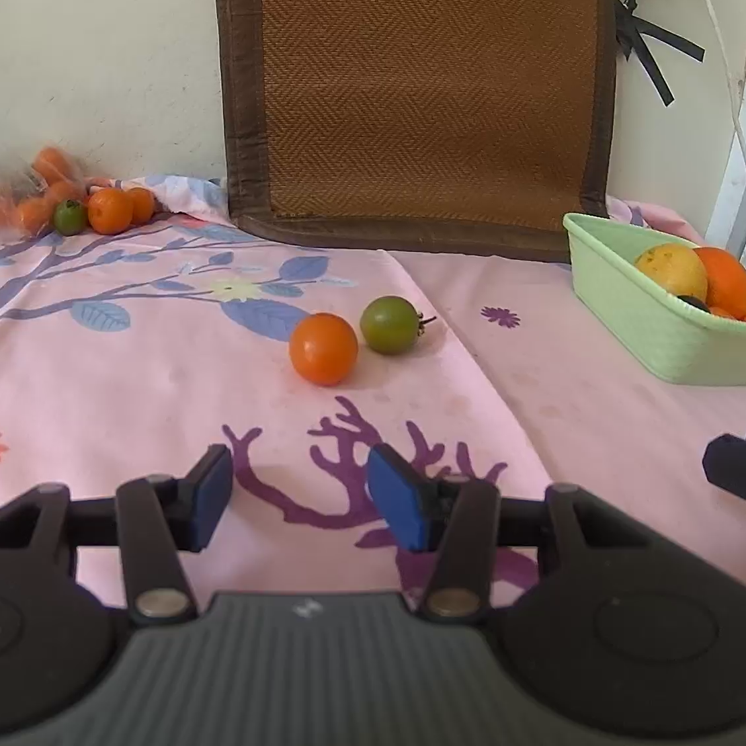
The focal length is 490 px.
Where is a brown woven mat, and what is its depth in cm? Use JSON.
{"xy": [414, 71], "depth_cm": 37.6}
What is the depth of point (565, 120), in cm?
39.9
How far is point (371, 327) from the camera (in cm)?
23.2
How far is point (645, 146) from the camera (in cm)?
44.3
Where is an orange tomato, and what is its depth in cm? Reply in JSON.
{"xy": [322, 349], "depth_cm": 20.7}
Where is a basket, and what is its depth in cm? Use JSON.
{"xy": [645, 336], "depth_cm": 24.3}
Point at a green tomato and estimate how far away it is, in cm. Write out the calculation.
Location: (389, 325)
Edges: (390, 295), (390, 356)
Span in the image = 356 - 295 = 61 px
Physical span ≈ 2.9 cm
Distance from the camera = focal length * physical span / span in the image = 490 * 2.9 / 61 = 23.3 cm
